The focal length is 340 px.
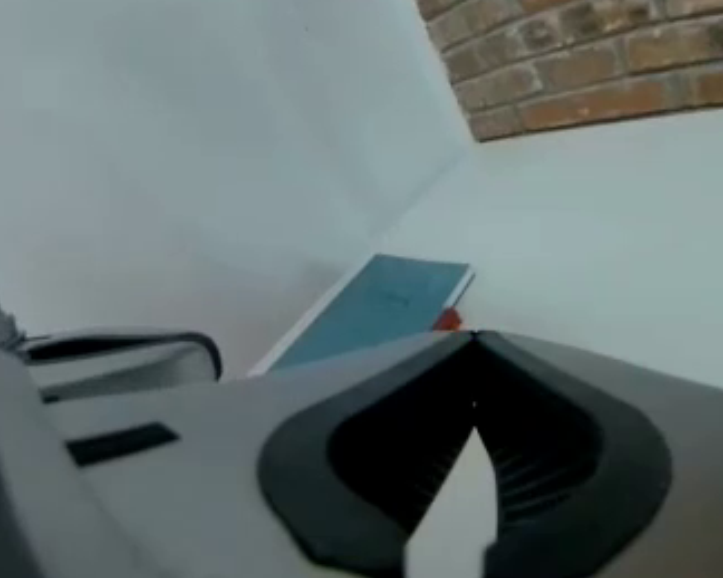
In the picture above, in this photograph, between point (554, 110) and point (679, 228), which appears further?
point (554, 110)

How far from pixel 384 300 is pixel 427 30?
17.09 inches

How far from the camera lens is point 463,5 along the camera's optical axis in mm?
357

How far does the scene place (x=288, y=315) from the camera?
44.7 cm

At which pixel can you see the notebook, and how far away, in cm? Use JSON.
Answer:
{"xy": [382, 295], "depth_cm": 34.5}

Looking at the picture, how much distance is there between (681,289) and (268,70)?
0.479 meters

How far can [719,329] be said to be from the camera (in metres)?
0.132

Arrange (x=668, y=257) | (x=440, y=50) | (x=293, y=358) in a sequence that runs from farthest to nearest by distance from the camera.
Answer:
(x=440, y=50) → (x=293, y=358) → (x=668, y=257)

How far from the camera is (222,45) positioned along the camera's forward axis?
0.344m

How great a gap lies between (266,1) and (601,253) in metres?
0.479

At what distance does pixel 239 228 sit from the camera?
0.406 metres

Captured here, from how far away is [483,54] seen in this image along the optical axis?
1.300ft

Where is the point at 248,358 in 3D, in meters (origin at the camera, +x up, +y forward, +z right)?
(-0.084, 0.435, -0.133)

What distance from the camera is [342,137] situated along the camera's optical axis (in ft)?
1.430

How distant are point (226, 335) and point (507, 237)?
13.01 inches

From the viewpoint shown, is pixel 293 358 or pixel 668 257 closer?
pixel 668 257

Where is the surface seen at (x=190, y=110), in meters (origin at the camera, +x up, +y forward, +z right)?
(0.182, 0.357, -0.207)

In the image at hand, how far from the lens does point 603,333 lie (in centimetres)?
18.9
